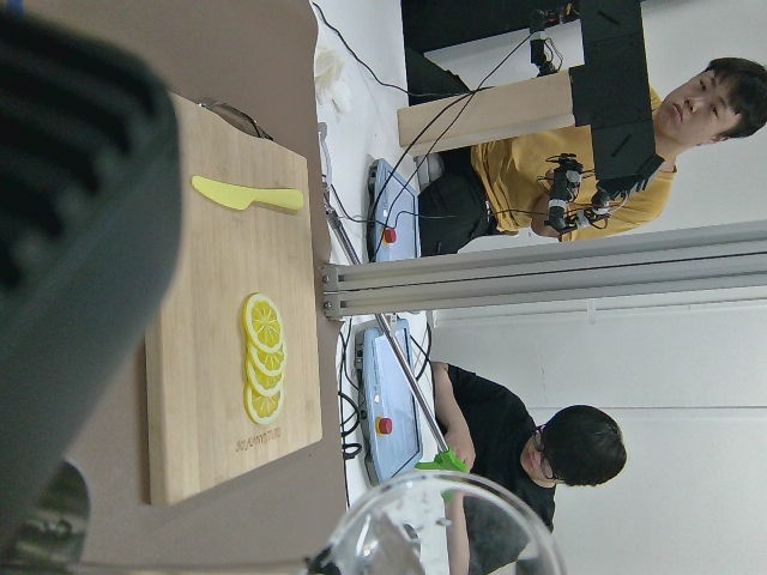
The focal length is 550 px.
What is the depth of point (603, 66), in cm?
115.1
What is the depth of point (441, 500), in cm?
16.0
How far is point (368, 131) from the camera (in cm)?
115.3
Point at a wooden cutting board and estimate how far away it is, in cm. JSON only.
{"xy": [237, 254], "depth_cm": 52.0}
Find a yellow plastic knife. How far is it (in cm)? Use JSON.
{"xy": [235, 197], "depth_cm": 51.8}
